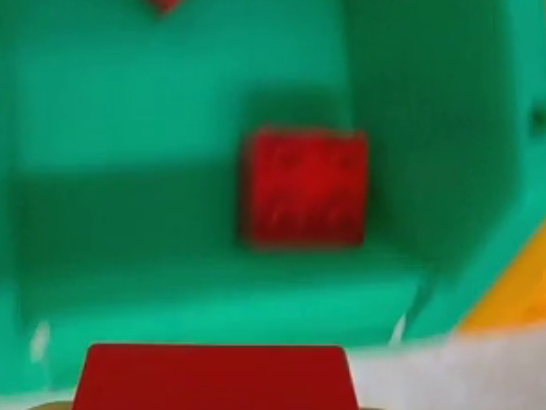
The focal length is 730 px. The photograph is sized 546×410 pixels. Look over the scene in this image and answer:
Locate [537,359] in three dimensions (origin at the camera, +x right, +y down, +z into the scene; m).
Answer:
(0.087, 0.051, 0.248)

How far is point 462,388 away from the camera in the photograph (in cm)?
24.0

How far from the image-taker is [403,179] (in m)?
0.19

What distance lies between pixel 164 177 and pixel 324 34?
6.5cm

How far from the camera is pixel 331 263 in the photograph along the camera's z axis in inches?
7.45

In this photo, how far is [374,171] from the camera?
0.675 feet

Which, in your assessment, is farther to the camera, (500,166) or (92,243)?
(92,243)

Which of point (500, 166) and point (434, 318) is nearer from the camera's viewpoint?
point (500, 166)

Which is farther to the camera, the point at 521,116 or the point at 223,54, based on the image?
the point at 223,54

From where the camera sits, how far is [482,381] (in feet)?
0.80

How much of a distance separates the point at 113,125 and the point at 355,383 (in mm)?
108

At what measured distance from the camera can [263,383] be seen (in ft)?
0.25

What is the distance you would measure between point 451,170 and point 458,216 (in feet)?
0.04

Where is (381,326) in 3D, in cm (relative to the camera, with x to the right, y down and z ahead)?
(2.7, 3.0, 18.6)

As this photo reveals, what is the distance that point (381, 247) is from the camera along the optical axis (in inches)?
7.78

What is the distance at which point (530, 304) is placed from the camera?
0.640ft

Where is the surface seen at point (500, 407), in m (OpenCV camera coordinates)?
(0.074, 0.066, 0.245)

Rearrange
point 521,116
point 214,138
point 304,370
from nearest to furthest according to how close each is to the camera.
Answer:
point 304,370
point 521,116
point 214,138

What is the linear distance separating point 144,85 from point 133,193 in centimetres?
3.1

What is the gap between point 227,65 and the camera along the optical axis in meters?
0.21

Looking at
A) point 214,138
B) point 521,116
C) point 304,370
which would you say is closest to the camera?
point 304,370

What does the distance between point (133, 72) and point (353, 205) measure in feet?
0.23
